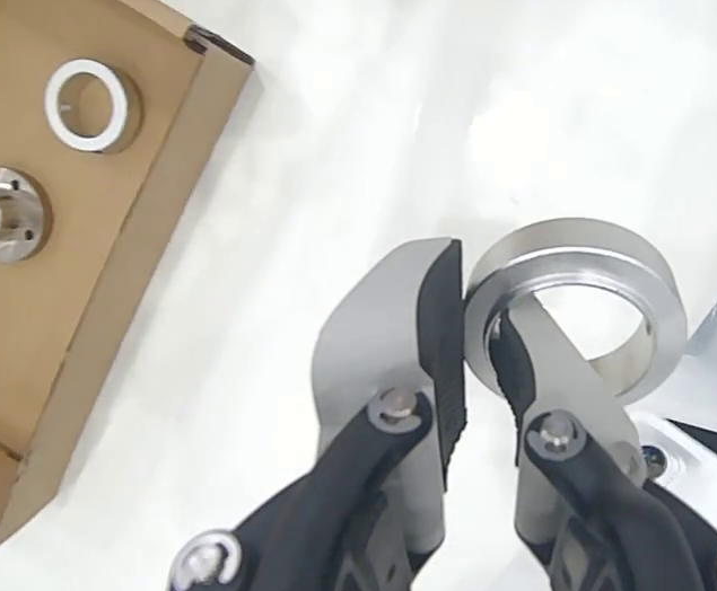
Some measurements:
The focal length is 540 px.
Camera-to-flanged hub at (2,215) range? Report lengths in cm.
34.6 centimetres

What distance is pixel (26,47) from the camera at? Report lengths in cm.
34.6 centimetres

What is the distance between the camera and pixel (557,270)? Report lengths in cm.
11.4 centimetres

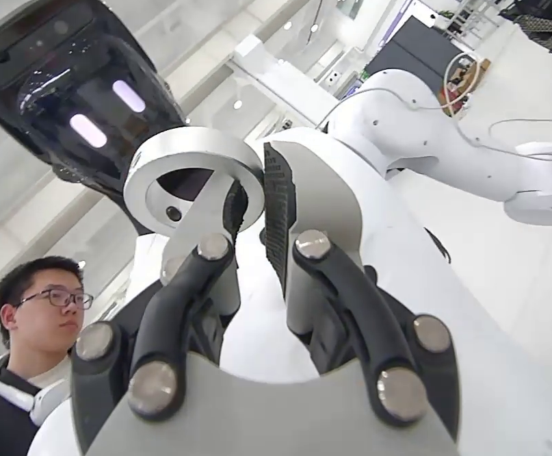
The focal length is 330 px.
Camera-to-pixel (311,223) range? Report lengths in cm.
9.5 centimetres

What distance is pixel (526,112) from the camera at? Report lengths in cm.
248.9 centimetres

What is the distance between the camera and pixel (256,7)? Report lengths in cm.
484.2 centimetres

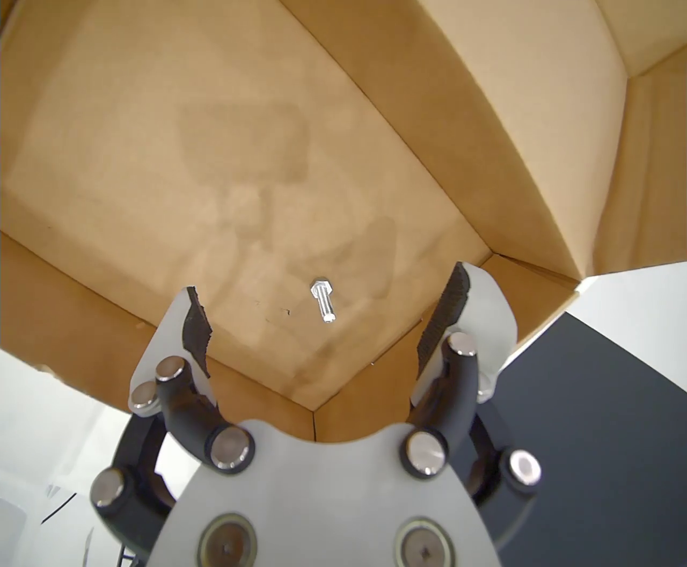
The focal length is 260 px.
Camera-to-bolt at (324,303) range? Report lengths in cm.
17.1 centimetres

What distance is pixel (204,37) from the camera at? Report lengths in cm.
12.1 centimetres

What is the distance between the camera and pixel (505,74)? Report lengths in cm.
9.2 centimetres

